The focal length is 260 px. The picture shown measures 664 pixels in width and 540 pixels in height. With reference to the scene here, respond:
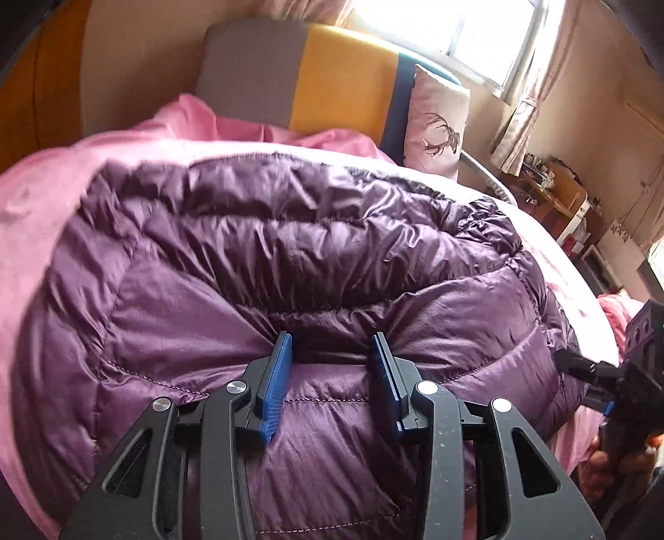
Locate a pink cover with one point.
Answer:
(42, 187)

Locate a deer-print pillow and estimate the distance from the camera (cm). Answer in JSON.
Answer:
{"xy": [440, 121], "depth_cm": 82.8}

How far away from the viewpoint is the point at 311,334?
0.138 meters

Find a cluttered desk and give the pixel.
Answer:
[556,187]

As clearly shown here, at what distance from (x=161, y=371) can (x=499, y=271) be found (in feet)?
0.767

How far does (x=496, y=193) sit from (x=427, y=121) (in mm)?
404

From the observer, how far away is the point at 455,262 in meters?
0.167

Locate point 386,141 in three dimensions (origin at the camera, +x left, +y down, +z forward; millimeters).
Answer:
(-230, -572, 946)

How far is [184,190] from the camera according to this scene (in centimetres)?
18.5

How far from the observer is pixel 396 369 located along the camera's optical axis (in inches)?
3.63

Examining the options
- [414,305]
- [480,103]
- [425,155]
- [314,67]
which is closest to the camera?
[414,305]

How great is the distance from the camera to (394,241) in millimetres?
171

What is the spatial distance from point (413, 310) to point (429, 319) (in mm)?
11

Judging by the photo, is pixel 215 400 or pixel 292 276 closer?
pixel 215 400

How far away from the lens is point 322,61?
70.3 cm

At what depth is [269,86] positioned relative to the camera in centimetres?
72.4

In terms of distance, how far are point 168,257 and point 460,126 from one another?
1.182 meters

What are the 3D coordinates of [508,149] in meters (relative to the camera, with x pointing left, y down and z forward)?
(-1.170, -0.847, 1.230)

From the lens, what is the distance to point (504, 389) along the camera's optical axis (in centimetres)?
11.0

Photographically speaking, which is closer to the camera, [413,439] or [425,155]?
[413,439]
